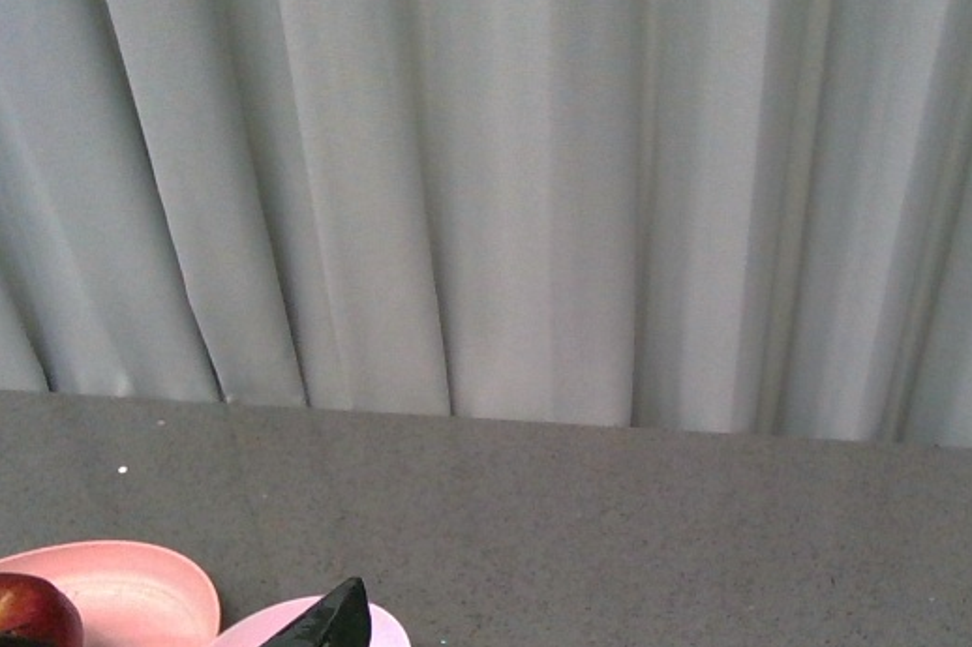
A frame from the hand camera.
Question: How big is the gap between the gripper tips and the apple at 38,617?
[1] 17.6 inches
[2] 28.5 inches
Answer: 1

